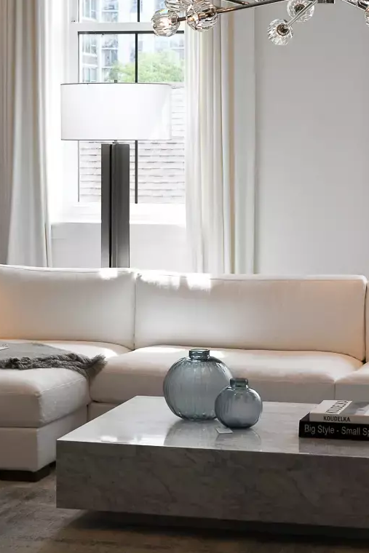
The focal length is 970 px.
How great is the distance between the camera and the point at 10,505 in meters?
3.33

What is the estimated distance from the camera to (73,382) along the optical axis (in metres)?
3.89

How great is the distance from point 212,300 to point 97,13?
2.09 meters

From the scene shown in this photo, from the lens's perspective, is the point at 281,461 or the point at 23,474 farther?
the point at 23,474

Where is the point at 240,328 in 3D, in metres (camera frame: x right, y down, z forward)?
(0.26, 0.24, 4.47)

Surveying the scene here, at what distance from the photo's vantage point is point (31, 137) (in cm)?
553

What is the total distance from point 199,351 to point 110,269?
5.09 feet

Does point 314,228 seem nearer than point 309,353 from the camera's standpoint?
No

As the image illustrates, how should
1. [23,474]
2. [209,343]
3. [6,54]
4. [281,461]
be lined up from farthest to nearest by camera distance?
[6,54], [209,343], [23,474], [281,461]

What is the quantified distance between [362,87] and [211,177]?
937mm

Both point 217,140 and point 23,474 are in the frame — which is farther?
point 217,140

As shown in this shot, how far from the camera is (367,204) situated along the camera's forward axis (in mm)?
5203

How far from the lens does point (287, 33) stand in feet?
12.2

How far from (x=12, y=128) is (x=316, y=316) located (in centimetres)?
218

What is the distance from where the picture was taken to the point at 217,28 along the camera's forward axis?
5.22 meters

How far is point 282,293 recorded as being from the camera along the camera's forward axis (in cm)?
446

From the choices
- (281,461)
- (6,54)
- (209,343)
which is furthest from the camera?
(6,54)

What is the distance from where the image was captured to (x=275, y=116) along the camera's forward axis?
208 inches

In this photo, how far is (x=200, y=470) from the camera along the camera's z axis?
292 cm

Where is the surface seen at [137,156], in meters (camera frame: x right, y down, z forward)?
(-0.27, -0.70, 5.65)

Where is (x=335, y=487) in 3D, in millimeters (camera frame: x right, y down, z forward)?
(441, 616, 2828)

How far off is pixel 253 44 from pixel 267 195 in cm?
82

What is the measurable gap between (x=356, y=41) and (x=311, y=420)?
2777 millimetres
